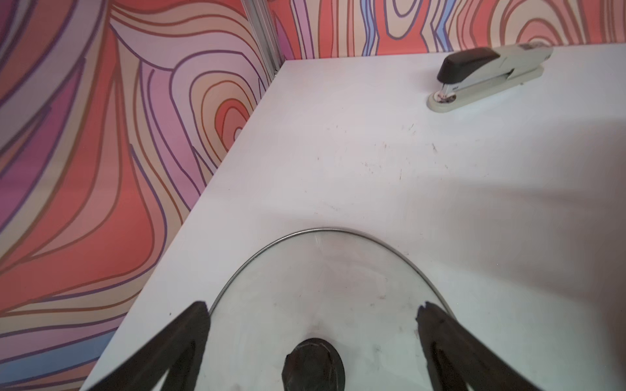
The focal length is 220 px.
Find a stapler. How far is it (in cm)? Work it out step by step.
Position in the image: (479, 72)
Edges: (442, 85), (547, 45)
Apparent size = √((547 − 442)² + (85 − 45)²) = 112 px
True size ≈ 13.6 cm
Depth = focal length × true size / apparent size = 220 × 13.6 / 112 = 26.7 cm
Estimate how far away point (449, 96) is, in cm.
29.2
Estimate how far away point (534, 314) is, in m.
0.17
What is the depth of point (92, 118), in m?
0.24
